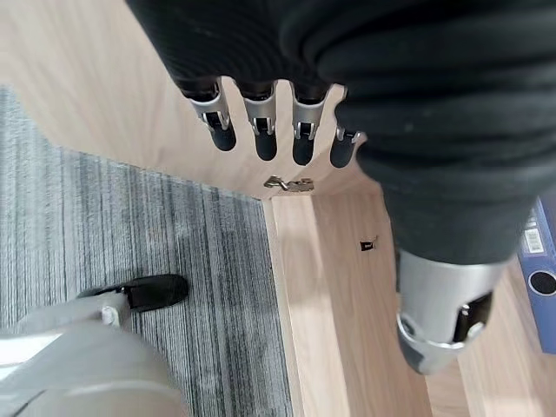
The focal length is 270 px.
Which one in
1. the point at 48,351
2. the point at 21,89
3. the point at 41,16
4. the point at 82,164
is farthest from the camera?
the point at 82,164

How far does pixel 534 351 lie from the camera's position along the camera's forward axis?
26.6 cm

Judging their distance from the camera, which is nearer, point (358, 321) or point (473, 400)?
point (473, 400)

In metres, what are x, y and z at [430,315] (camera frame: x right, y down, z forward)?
(0.035, 0.022, 0.065)

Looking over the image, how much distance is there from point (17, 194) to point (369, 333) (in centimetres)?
73.5

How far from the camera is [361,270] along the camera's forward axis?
23.67 inches

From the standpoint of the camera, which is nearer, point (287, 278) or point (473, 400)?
point (473, 400)

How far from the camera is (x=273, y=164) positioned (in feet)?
1.523

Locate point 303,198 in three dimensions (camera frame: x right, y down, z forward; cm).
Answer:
(4.6, -5.4, 59.3)

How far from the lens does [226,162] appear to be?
48.2 centimetres

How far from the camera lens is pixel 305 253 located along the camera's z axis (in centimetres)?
57.4

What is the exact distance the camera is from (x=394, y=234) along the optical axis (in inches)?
2.55

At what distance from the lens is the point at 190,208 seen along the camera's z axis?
0.593 meters

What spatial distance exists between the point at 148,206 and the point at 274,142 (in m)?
0.471

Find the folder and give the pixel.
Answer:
(544, 260)

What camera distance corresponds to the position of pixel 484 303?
0.197ft

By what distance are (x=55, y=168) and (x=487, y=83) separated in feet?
2.203

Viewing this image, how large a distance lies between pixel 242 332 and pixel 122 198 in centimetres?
37.5
